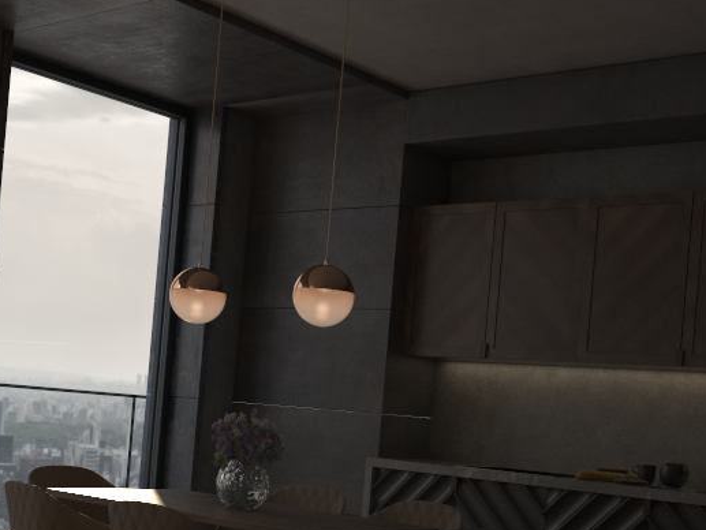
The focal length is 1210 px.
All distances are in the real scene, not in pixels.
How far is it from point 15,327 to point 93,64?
1525 millimetres

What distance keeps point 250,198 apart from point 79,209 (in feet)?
3.87

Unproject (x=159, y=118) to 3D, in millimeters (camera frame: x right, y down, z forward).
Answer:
(-1194, -893, 7538)

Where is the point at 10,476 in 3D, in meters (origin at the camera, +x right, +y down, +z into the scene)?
(-1.91, 1.17, 6.60)

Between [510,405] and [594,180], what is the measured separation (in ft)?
4.37

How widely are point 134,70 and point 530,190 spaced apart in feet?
7.69

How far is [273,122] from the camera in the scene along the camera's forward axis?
7.73m

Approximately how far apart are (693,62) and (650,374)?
5.24 feet

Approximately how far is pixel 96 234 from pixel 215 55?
1.36 m

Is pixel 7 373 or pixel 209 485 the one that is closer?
pixel 7 373

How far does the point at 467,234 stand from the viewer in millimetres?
6847

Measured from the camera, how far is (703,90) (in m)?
5.95

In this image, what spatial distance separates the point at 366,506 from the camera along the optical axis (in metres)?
6.68

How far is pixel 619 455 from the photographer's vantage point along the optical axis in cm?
643

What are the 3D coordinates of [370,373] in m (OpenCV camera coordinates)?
(0.10, 0.63, 6.94)

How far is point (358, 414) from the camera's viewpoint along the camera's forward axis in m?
6.96

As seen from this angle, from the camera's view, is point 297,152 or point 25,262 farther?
point 297,152

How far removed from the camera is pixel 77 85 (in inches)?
278

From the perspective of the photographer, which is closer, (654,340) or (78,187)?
(654,340)

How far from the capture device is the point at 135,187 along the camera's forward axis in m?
7.37

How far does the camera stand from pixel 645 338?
19.9ft

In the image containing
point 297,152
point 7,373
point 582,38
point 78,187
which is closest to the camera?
point 582,38

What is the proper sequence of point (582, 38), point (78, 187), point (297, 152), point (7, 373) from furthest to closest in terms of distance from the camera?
point (297, 152), point (78, 187), point (7, 373), point (582, 38)
